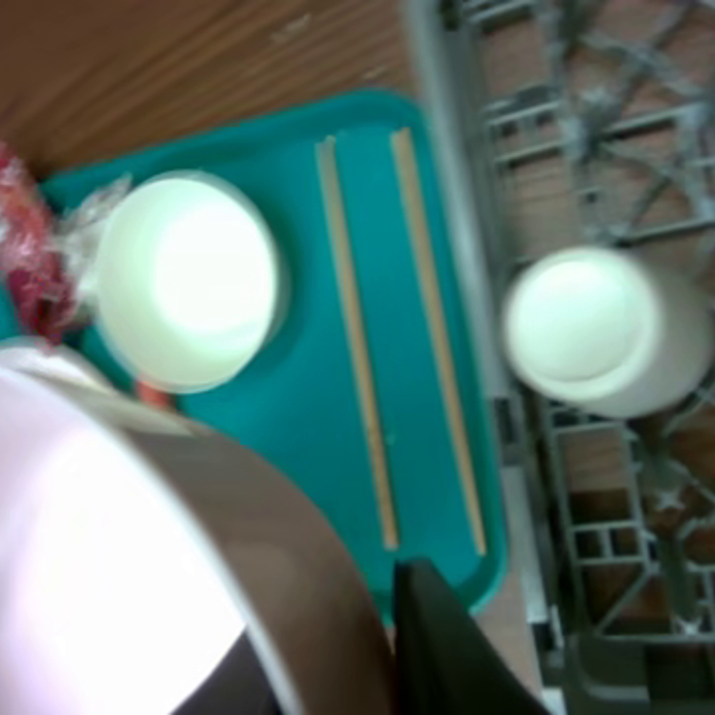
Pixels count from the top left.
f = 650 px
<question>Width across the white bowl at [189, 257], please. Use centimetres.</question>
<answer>11.7</answer>
